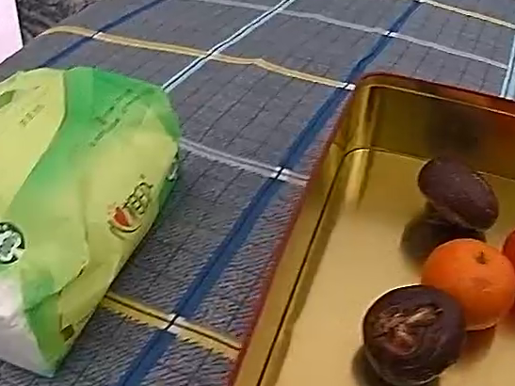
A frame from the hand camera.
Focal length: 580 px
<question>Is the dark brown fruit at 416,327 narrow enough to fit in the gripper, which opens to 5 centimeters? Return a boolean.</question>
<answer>True</answer>
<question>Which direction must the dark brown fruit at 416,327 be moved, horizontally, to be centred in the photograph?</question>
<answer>Left.</answer>
